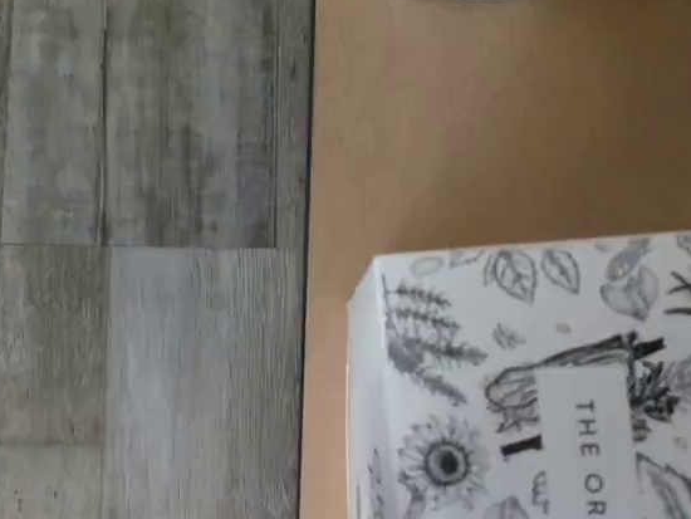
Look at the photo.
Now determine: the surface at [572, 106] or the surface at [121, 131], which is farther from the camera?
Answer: My answer is the surface at [121, 131].
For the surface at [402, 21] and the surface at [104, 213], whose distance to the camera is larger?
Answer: I'd go with the surface at [104, 213].
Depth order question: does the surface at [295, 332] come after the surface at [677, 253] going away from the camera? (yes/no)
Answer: Yes
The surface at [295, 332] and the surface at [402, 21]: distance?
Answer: ~15.7 centimeters
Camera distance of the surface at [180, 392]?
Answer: Depth: 37.5 centimeters.
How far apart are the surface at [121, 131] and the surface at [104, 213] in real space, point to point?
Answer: Close to 4.3 centimeters.
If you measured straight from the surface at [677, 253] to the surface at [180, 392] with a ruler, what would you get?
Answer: That's roughly 29.0 centimeters.
